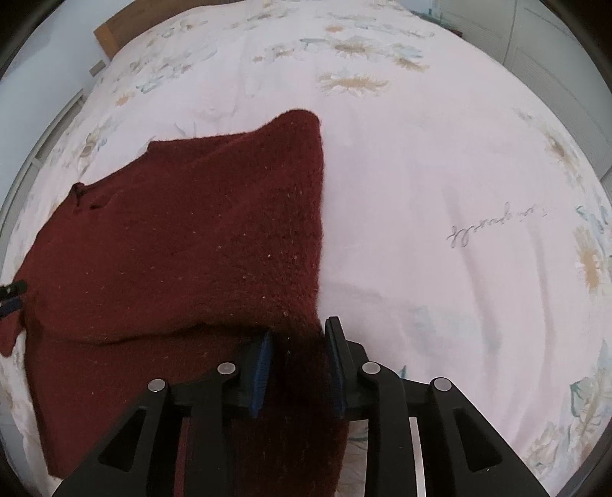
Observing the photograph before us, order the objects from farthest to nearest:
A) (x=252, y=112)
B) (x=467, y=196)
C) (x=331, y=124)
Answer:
1. (x=252, y=112)
2. (x=331, y=124)
3. (x=467, y=196)

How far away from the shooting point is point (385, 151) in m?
0.174

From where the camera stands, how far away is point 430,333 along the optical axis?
124 mm

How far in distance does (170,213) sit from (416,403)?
20.0 centimetres

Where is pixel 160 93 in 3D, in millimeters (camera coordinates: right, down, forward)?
(-282, -332, 316)

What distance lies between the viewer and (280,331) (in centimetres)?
11.5

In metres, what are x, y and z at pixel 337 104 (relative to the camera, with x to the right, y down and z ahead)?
(0.036, -0.160, 0.203)

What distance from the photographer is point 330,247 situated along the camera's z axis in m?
0.153

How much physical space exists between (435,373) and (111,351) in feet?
0.800

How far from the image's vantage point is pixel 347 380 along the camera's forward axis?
2.88 inches

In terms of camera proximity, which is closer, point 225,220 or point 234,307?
point 234,307

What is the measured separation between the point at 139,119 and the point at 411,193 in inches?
17.09

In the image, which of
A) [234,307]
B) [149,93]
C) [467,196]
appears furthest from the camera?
[149,93]

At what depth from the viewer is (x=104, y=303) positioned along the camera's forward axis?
0.154m

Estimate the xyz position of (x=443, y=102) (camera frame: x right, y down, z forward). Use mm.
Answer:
(162, -183, 191)

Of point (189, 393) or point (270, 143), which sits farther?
point (270, 143)

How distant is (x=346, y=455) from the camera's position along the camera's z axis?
0.106 metres

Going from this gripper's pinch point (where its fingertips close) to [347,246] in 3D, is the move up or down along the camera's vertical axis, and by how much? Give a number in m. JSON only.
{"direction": "up", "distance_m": 0.046}

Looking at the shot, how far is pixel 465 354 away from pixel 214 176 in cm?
22.1

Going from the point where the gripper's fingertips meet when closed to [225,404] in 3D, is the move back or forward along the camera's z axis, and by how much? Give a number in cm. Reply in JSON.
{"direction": "back", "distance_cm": 6.7}

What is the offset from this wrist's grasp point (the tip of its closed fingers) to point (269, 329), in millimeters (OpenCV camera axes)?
(-17, -3, -17)

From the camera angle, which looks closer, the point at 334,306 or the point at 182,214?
the point at 334,306

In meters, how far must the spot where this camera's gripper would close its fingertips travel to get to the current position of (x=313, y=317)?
0.012

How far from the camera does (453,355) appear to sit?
0.116m

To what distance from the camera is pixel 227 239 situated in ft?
0.476

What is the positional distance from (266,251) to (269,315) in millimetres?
37

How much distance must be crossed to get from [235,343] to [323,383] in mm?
56
